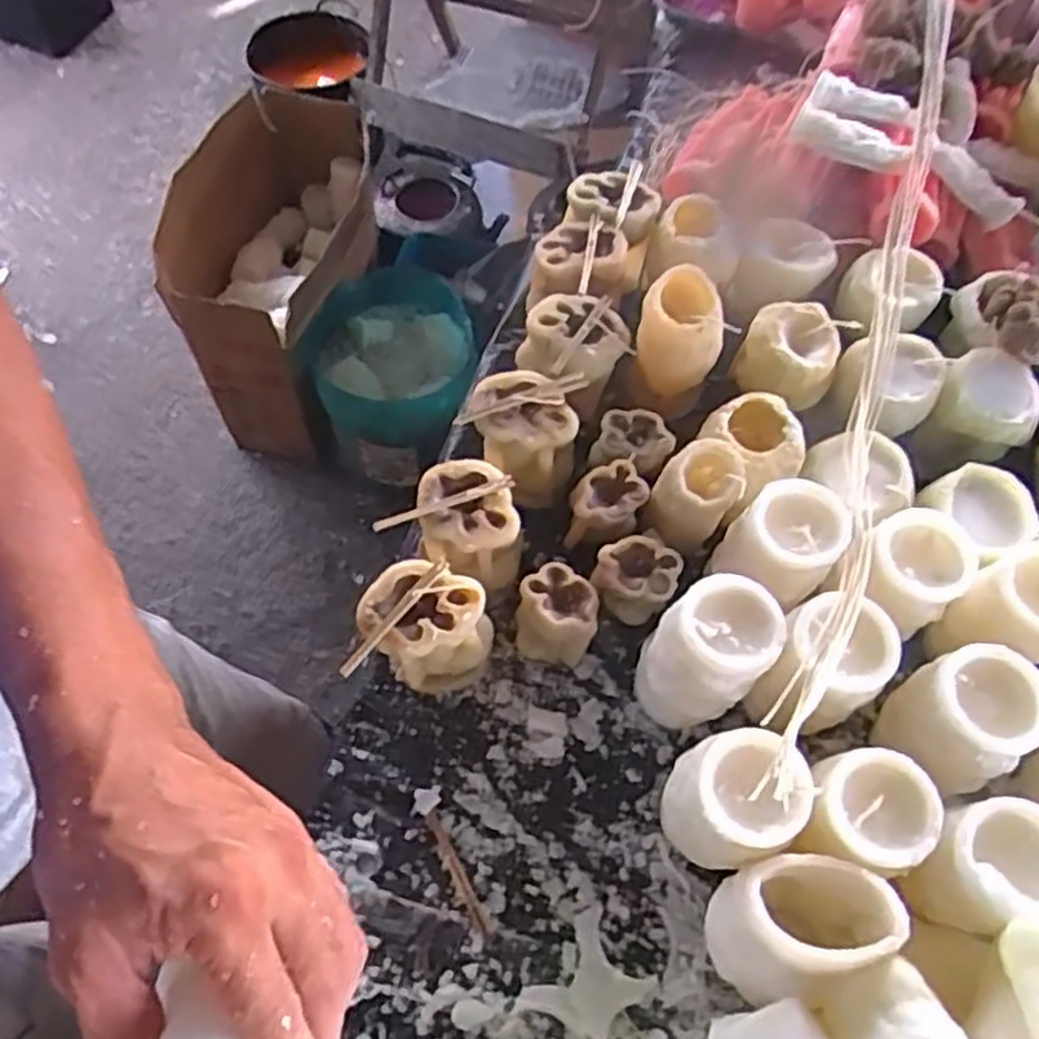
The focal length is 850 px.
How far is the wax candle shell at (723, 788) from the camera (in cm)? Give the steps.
Endpoints: (661, 799), (814, 799)
Physical size ≈ 8.4 cm
Apparent size = 814 − 661 = 153 px
Depth = focal length × physical size / apparent size = 850 × 8.4 / 153 = 46.7 cm
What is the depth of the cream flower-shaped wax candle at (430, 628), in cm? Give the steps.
Endpoints: (356, 627), (493, 627)
Physical size ≈ 8.6 cm
Apparent size = 493 − 356 = 137 px
Depth = focal length × physical size / apparent size = 850 × 8.6 / 137 = 53.4 cm
